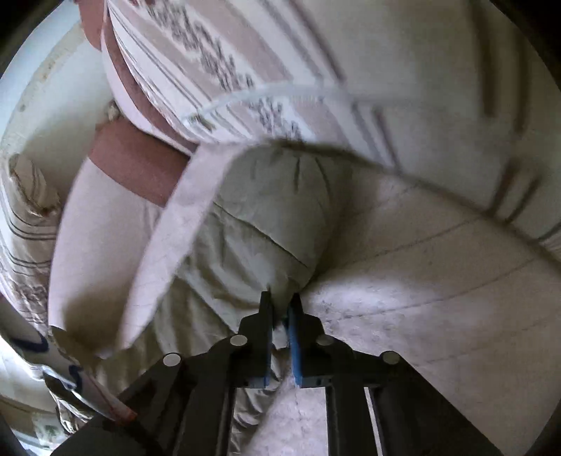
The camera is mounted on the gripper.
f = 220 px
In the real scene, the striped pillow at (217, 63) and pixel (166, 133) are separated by 27 cm, point to point.
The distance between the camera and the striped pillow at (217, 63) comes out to 11 cm.
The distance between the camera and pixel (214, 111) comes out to 18 cm.
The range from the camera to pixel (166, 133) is 31 cm.
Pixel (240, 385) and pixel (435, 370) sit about 10 cm from each other.
